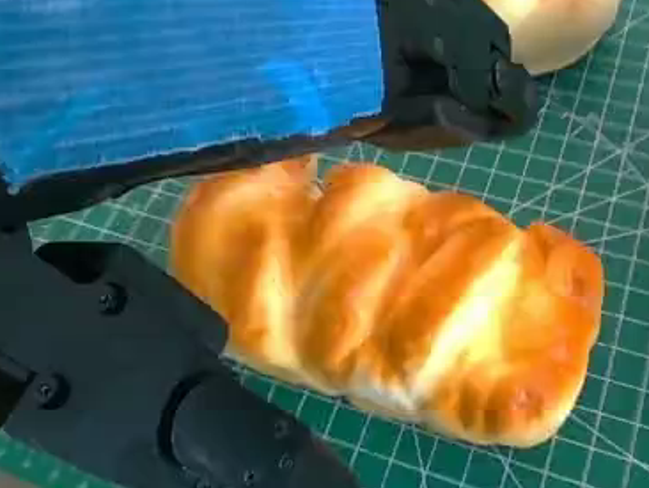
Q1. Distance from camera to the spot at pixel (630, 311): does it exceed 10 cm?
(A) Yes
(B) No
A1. A

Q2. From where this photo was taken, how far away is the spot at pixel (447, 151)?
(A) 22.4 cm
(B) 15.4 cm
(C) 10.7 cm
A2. A

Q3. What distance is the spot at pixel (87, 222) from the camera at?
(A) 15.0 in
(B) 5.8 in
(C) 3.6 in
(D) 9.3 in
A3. D

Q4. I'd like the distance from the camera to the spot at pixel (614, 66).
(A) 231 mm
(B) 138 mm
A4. A

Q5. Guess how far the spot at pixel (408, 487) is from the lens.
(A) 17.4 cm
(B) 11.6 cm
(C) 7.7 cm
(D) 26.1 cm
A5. A

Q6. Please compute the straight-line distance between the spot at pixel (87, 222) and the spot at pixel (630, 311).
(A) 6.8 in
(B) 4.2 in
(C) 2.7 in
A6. A

